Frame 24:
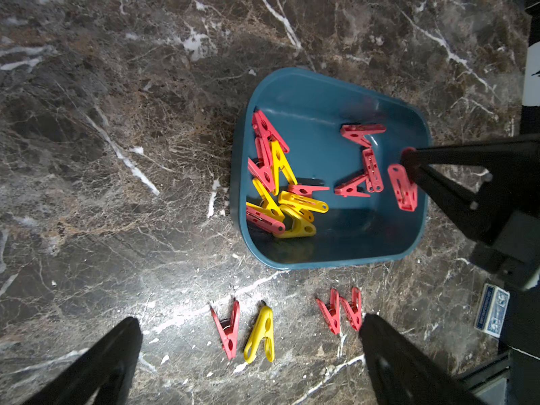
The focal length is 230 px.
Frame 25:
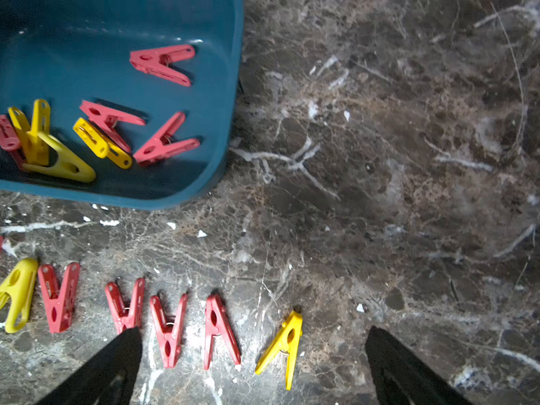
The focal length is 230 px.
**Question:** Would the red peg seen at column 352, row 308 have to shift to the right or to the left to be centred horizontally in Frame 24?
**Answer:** Left.

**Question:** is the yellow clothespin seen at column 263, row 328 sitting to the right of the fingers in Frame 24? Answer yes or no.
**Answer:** Yes.

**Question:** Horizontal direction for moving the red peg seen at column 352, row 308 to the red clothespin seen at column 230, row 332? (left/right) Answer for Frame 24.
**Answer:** Left.

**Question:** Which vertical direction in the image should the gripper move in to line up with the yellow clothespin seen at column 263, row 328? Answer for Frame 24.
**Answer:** Down.

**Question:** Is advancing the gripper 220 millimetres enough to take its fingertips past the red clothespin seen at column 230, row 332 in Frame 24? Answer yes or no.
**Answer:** Yes.

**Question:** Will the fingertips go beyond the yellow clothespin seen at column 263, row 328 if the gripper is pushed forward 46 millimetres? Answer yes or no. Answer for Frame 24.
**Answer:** No.

